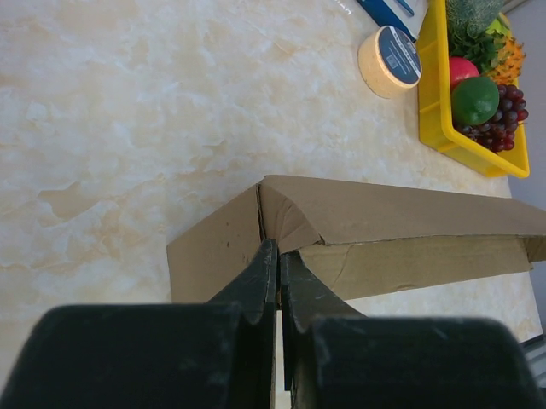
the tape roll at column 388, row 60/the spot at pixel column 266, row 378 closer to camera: the spot at pixel column 266, row 378
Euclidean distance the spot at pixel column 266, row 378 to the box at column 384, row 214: 0.12 meters
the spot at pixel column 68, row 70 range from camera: 0.30 meters
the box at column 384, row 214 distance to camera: 0.17 meters
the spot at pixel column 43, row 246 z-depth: 0.26 meters
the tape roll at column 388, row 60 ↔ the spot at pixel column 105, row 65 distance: 0.38 meters
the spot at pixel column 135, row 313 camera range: 0.03 meters
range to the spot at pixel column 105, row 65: 0.31 meters
